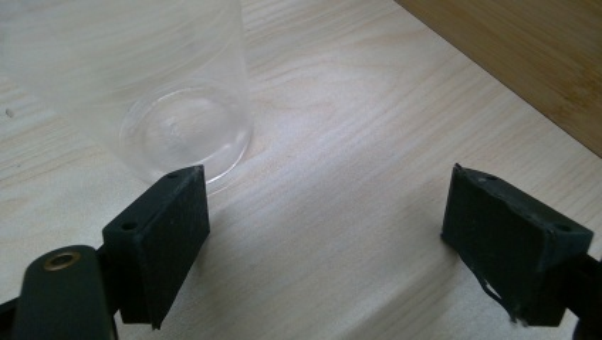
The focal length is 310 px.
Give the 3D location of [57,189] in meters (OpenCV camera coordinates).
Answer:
(-0.088, 0.007, 0.110)

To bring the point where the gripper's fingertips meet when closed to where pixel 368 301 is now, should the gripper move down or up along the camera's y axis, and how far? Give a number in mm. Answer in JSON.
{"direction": "down", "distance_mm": 32}

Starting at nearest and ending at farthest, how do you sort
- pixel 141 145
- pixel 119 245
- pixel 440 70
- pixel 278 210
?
pixel 119 245, pixel 141 145, pixel 278 210, pixel 440 70

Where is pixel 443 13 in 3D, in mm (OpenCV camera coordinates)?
(65, -72, 140)

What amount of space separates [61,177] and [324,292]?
0.103m

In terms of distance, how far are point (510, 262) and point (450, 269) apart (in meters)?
0.031

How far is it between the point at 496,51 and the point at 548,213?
0.092 metres

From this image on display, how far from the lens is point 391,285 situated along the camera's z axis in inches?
3.69

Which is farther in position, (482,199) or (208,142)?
(208,142)

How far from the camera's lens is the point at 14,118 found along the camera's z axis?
12.6 cm

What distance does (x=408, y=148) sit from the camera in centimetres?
11.7

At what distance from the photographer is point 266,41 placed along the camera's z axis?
0.480 ft

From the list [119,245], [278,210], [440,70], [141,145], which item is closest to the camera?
[119,245]

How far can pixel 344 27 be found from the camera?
15.0 centimetres

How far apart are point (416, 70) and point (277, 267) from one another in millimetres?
103

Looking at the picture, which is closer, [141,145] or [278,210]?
[141,145]

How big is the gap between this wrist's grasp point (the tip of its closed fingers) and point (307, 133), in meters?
0.024

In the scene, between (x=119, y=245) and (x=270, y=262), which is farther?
(x=270, y=262)

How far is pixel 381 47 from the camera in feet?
0.471

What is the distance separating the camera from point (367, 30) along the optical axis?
149mm

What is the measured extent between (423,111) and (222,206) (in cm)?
8.7

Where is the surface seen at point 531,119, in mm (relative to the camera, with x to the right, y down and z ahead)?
(93, -20, 123)

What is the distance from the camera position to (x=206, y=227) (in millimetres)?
99

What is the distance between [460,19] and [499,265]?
112 mm

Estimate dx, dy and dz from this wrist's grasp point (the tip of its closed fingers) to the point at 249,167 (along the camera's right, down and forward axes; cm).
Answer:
(-2.9, -0.8, 0.0)

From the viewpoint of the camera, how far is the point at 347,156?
115 mm

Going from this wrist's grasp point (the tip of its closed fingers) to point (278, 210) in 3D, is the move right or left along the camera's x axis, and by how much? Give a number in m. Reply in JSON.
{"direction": "left", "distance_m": 0.017}
